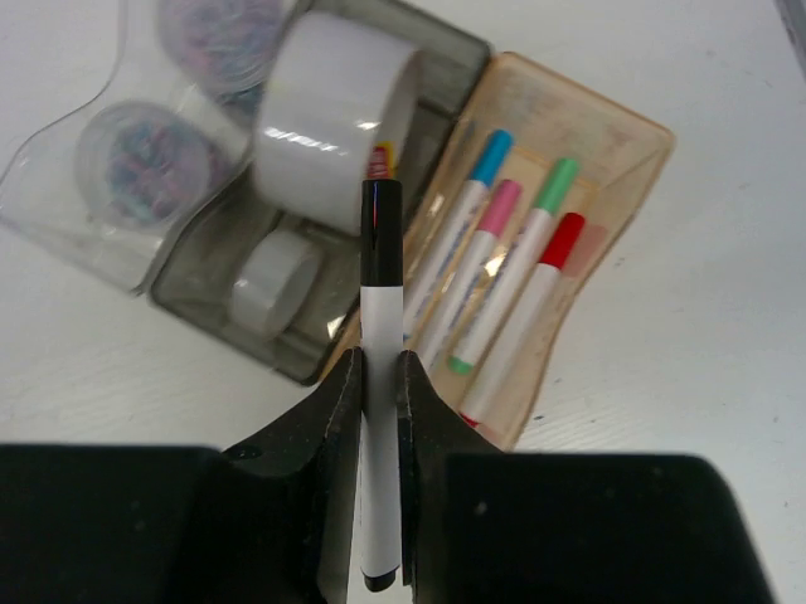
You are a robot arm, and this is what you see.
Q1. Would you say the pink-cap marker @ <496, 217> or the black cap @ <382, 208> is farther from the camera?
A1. Looking at the pink-cap marker @ <496, 217> and the black cap @ <382, 208>, the one further back is the pink-cap marker.

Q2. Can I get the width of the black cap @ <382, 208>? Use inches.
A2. The physical width of the black cap @ <382, 208> comes out to 0.4 in.

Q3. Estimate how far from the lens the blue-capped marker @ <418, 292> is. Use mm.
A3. Along the camera's viewing axis, the blue-capped marker @ <418, 292> is 250 mm out.

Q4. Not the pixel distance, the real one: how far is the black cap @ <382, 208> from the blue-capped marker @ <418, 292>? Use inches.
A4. The estimated distance from the blue-capped marker @ <418, 292> to the black cap @ <382, 208> is 4.7 in.

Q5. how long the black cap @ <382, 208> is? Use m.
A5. Judging from the image, the black cap @ <382, 208> is about 0.028 m long.

